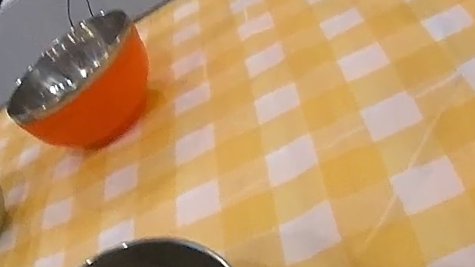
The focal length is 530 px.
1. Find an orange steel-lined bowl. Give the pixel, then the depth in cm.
[87, 88], 35 cm
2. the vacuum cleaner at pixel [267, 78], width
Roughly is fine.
The camera can't see the vacuum cleaner from here.
